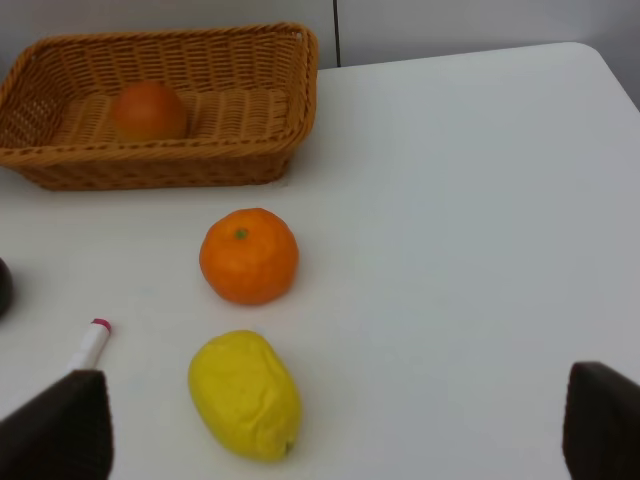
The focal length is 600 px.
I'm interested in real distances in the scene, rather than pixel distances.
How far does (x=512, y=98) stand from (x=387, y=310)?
0.29m

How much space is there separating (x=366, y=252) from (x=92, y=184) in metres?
0.25

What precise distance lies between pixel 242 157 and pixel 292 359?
16.8 centimetres

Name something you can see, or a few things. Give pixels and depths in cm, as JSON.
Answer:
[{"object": "orange", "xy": [248, 256], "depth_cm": 41.6}, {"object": "lemon", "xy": [245, 393], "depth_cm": 34.6}, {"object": "tan basket", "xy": [301, 70], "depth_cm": 56.9}]

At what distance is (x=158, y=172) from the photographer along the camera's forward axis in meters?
0.52

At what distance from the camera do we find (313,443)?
0.38 metres

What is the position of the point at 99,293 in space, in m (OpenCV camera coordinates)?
(-0.171, 0.038, 0.475)

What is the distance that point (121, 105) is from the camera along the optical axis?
544 mm

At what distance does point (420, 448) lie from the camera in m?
0.37

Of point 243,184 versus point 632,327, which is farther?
point 243,184

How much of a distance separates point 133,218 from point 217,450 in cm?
23.5

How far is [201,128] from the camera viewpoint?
1.987ft

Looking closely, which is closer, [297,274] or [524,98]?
[297,274]

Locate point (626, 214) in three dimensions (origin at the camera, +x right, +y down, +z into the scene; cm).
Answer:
(24.6, -2.4, 48.6)

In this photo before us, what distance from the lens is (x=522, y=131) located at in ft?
1.86

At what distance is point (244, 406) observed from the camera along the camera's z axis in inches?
13.50

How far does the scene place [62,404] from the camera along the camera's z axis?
0.10 meters

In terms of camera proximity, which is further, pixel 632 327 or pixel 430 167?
pixel 430 167
